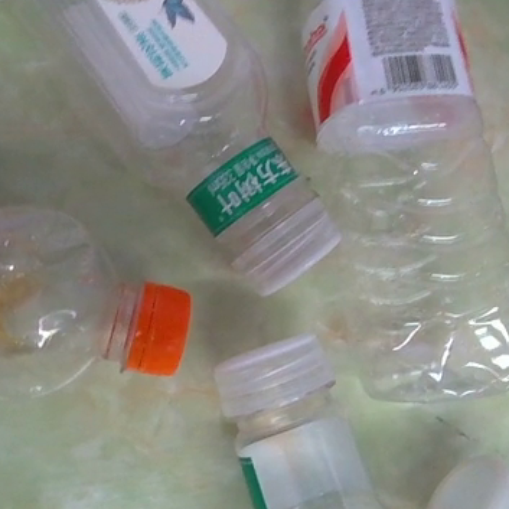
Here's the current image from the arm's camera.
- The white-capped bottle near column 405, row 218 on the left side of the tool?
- No
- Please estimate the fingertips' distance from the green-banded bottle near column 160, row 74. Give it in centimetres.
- 12.3 centimetres
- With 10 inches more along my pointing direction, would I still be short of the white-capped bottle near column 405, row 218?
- No
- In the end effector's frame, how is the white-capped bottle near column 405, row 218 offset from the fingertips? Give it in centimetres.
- 5.8 centimetres to the right; 4.5 centimetres down; 13.0 centimetres forward
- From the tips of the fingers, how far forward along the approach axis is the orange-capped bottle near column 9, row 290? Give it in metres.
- 0.065 metres
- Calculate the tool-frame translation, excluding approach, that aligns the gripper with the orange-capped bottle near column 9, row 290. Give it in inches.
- 3.0 inches to the left; 1.3 inches down
